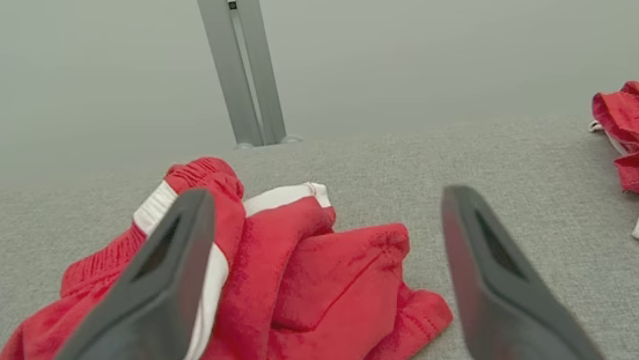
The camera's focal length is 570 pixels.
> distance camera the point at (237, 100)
Close to 80.7cm.
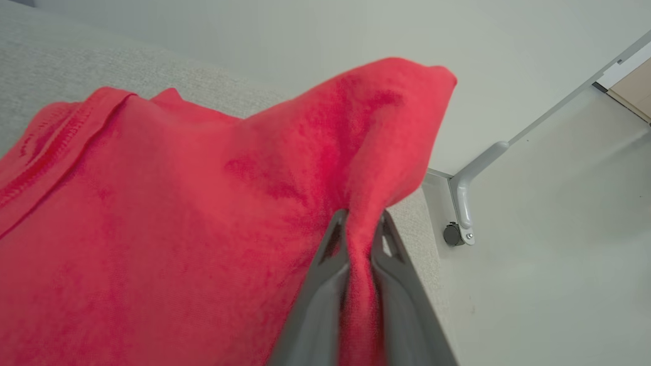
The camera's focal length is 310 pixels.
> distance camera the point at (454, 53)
Close to 54.8cm.
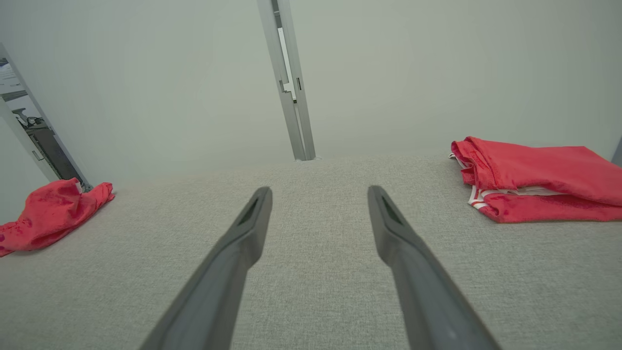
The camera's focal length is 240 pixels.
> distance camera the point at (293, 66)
Close to 70.0cm.
